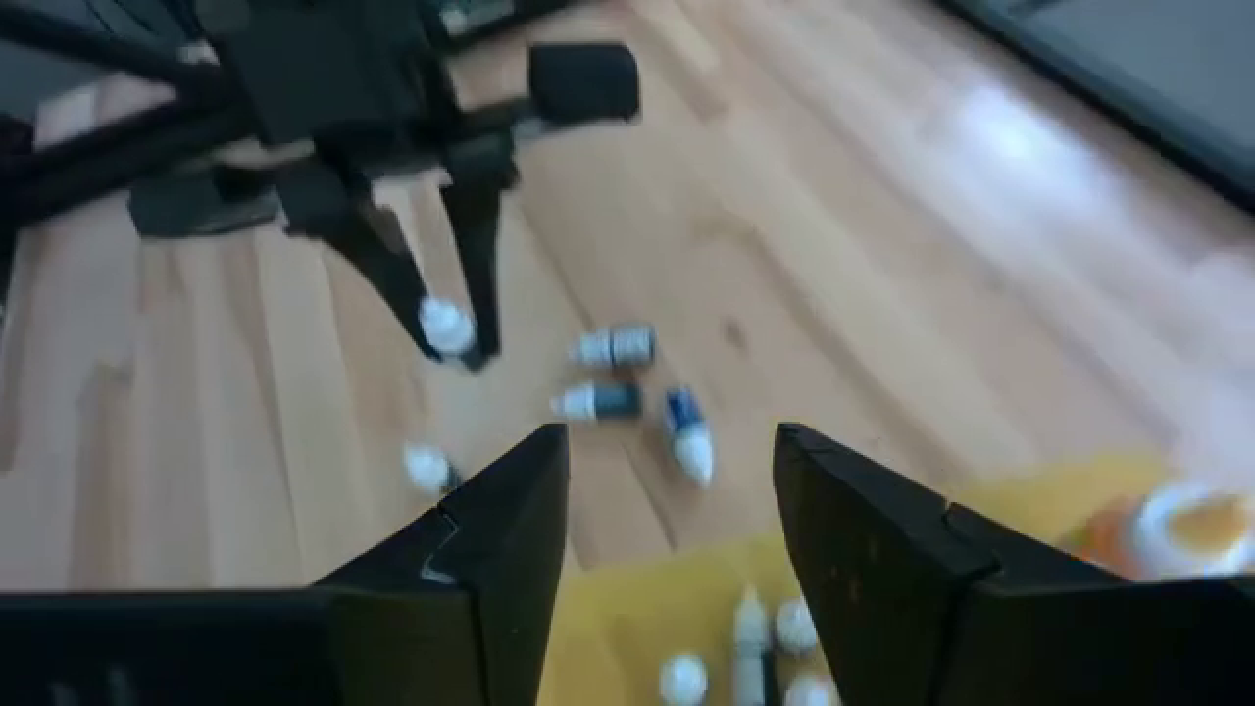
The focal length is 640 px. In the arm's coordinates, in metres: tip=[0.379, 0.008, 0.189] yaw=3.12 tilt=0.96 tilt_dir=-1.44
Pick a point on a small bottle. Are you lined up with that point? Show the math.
Small bottle: at (687, 422)
Spot straight below the gripper: (744, 636)
Offset right in the image: about -0.018 m
Offset up in the image: about 0.099 m
Image right, in the arm's axes = (cos(yaw), sin(yaw)) = (cos(3.12), sin(3.12)) = (-1.000, 0.022)
Image up, in the arm's axes = (-sin(yaw), cos(yaw)) = (-0.022, -1.000)
Move = offset right * image right + offset up * image up = -0.018 * (-1.000, 0.022) + 0.099 * (-0.022, -1.000) = (0.016, -0.099) m
Goal = tip + move = (0.379, 0.008) + (0.016, -0.099) = (0.395, -0.091) m
Distance to move = sqrt(0.016^2 + (-0.099)^2) = 0.100 m
Lined up (within 0.02 m)? 0.100 >= 0.02, so no
